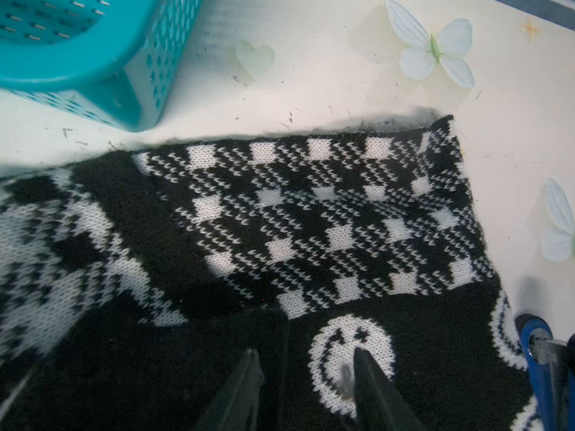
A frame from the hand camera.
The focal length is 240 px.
move needed by the fingertips to reach the basket located at (100, 74), gripper frame
Answer in millimeters.
Answer: left 69, up 93, forward 33
